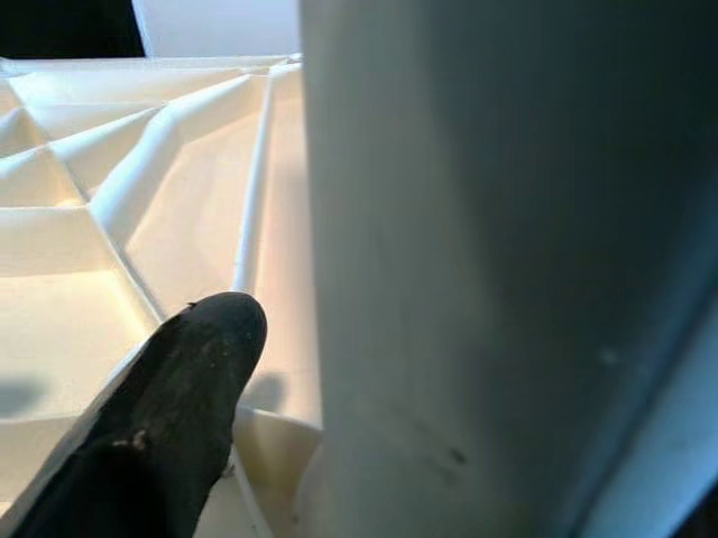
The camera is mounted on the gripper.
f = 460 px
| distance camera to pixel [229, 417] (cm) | 7.9 |
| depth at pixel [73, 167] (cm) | 23.7 |
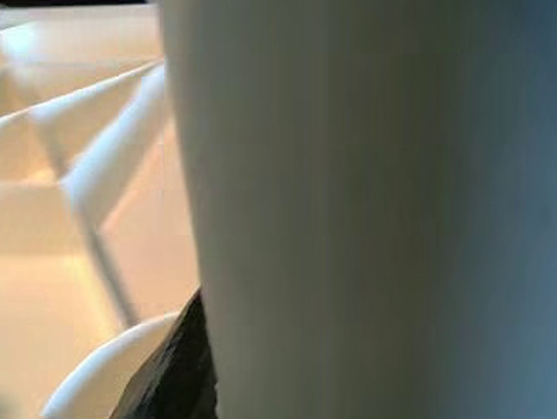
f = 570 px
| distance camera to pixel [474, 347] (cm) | 5.1 |
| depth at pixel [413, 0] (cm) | 4.1 |
